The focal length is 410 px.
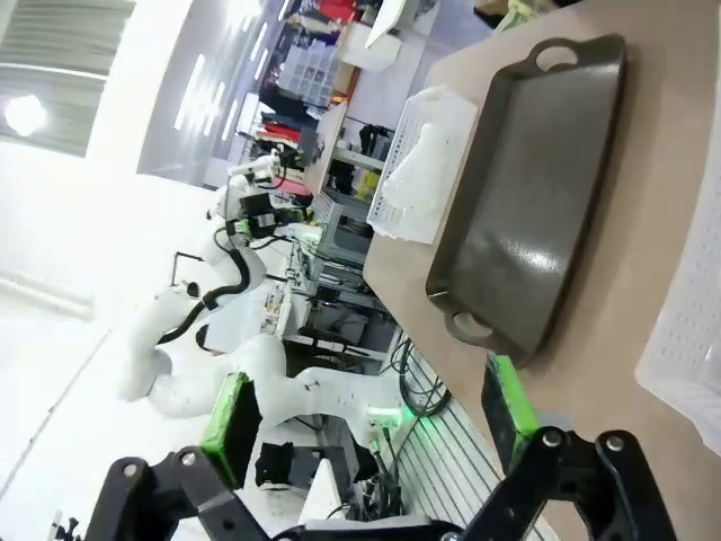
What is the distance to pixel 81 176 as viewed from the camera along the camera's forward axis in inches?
137.84

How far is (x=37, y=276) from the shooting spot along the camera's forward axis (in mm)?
3712

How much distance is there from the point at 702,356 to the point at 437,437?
0.64m

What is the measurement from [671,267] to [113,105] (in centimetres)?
451.9

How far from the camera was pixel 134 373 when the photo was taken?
2.515 ft

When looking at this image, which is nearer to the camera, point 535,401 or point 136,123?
point 535,401

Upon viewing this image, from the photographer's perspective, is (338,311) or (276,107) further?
(276,107)

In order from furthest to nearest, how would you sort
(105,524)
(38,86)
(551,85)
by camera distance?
(38,86), (551,85), (105,524)

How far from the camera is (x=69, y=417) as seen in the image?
2.71 metres

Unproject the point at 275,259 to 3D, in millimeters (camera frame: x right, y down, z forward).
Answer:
(-647, -163, 3021)

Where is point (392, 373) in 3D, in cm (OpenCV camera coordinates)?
(8.0, 23.8, 103.5)

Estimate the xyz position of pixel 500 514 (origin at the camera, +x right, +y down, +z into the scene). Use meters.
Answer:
(0.028, 0.047, 0.070)

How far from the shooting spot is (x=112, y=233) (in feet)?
12.57

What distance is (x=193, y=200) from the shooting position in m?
3.95

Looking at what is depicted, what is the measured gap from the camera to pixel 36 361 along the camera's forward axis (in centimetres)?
305.8

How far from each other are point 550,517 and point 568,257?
0.870 feet

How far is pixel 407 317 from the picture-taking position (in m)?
0.75

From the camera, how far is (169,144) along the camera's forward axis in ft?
14.87

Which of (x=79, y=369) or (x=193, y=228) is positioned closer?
(x=79, y=369)

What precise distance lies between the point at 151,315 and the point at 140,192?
368.0 cm

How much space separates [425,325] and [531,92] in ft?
1.33

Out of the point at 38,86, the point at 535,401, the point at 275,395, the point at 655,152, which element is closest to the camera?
the point at 655,152

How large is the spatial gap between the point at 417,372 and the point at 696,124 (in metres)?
0.79
